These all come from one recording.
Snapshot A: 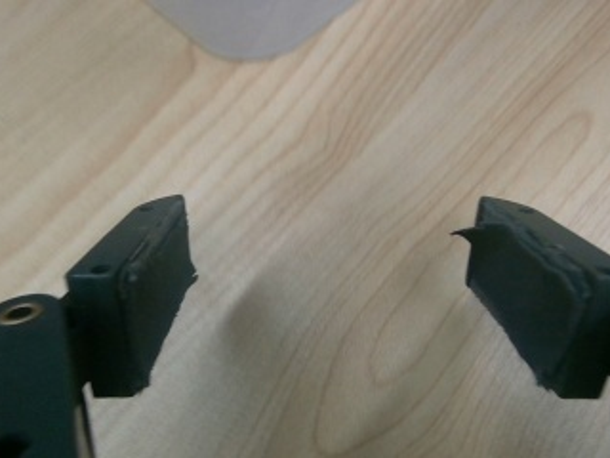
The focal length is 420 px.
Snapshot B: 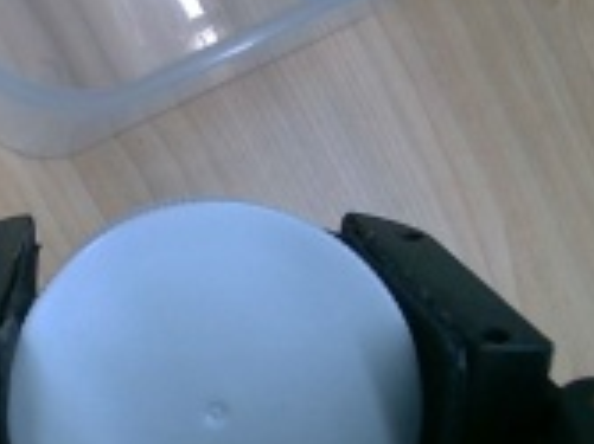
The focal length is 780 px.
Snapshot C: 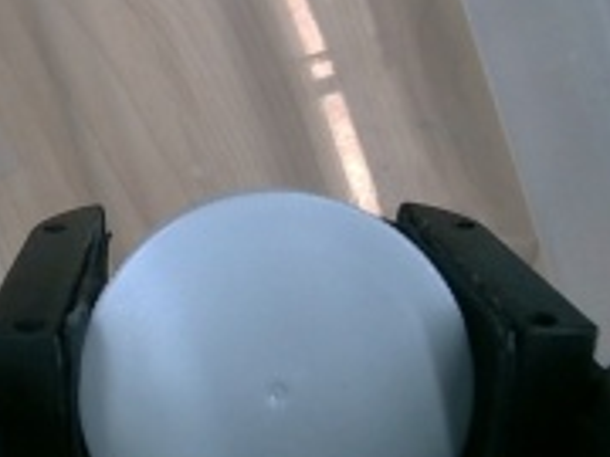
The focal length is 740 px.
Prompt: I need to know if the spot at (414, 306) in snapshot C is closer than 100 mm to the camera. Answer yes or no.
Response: Yes.

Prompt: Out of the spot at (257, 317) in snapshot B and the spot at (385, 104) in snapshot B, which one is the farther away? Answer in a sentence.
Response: Between the spot at (257, 317) in snapshot B and the spot at (385, 104) in snapshot B, the greater distance from the camera belongs to the spot at (385, 104) in snapshot B.

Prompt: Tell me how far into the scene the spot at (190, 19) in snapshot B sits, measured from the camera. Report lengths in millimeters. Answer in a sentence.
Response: Relative to the camera, the spot at (190, 19) in snapshot B sits at a depth of 282 mm.

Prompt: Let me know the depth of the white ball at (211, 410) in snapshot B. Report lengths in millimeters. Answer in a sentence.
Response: Relative to the camera, the white ball at (211, 410) in snapshot B sits at a depth of 77 mm.

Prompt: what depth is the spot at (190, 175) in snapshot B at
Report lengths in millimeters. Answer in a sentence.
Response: The spot at (190, 175) in snapshot B appears at a camera distance of 278 mm.

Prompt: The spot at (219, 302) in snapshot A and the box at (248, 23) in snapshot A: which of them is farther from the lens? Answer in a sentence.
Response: Between the spot at (219, 302) in snapshot A and the box at (248, 23) in snapshot A, the greater distance from the camera belongs to the box at (248, 23) in snapshot A.

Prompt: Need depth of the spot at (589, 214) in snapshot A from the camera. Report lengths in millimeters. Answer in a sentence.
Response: The z-distance from the camera to the spot at (589, 214) in snapshot A is 116 mm.

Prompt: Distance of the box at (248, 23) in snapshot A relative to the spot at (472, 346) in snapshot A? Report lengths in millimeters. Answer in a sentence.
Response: distance from the spot at (472, 346) in snapshot A to the box at (248, 23) in snapshot A is roughly 139 mm

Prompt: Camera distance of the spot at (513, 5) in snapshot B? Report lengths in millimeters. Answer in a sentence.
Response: The estimated depth of the spot at (513, 5) in snapshot B from the camera is 333 mm.

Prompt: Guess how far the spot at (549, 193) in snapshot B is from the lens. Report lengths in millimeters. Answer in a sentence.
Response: The camera sees the spot at (549, 193) in snapshot B at a depth of 332 mm.

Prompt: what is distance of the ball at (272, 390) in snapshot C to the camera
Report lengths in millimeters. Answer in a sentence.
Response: Looking through the camera, the ball at (272, 390) in snapshot C is about 78 mm away.

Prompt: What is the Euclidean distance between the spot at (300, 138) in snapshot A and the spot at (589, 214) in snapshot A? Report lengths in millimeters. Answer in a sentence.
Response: distance from the spot at (300, 138) in snapshot A to the spot at (589, 214) in snapshot A is roughly 88 mm

